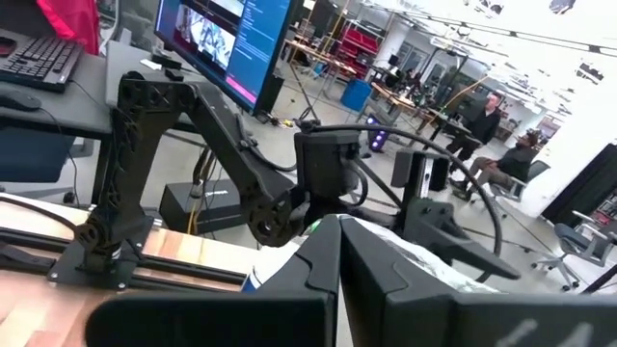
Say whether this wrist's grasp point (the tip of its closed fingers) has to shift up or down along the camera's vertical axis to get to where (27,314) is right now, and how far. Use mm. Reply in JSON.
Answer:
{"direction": "down", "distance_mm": 205}

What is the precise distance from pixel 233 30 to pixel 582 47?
5024mm

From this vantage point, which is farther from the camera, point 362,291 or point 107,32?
point 107,32

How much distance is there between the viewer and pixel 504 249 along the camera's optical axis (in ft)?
12.912

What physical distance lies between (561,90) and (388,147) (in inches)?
112.21

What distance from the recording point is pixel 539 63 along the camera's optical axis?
4.976 metres

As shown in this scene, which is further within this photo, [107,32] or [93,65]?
[107,32]

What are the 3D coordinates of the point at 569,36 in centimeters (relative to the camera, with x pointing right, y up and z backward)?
(343.6, 182.4, -407.4)

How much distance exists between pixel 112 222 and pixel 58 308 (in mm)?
169

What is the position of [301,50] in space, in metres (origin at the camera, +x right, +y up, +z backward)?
(-0.137, 2.373, -5.960)

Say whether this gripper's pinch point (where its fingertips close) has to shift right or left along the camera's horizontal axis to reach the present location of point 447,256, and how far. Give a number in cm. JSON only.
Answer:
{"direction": "right", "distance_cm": 8.9}

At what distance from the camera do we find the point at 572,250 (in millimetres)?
3644

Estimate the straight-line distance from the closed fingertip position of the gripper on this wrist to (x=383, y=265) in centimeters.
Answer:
4.1

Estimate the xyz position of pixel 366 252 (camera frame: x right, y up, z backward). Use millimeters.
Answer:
(14, -19, -76)

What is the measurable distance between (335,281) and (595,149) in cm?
647.7

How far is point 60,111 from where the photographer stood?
860 mm

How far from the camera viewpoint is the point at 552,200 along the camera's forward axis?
5204 millimetres

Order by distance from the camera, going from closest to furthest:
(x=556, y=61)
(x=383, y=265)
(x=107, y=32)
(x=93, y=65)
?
(x=383, y=265) < (x=93, y=65) < (x=107, y=32) < (x=556, y=61)

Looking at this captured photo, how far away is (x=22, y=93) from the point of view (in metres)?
0.815

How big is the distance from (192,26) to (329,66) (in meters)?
5.306

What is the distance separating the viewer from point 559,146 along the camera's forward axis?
5.025 meters

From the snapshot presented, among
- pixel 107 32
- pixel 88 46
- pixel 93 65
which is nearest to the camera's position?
pixel 93 65

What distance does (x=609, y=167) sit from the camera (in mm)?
4781

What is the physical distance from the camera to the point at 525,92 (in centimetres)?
516.3

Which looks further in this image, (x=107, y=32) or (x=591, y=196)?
(x=591, y=196)

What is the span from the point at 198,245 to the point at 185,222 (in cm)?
105.9

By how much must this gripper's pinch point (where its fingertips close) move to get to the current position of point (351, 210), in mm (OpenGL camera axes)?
(31, -16, -194)
